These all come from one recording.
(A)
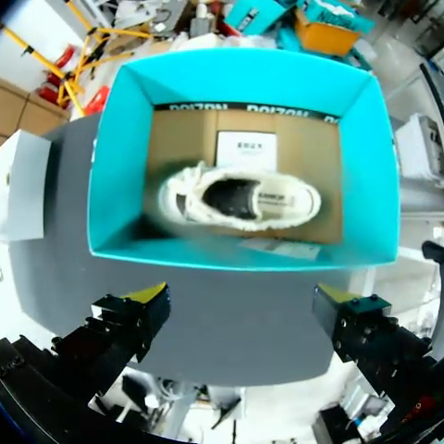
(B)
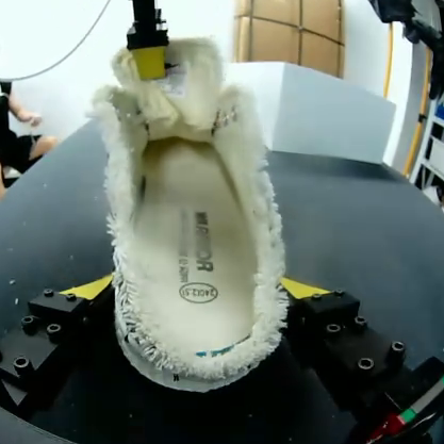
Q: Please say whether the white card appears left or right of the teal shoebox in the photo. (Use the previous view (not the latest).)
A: right
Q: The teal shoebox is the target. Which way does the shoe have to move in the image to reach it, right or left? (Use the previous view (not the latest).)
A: left
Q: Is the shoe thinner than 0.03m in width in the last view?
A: no
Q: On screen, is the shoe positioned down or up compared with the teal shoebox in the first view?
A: down
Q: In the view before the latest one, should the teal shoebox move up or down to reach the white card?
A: down
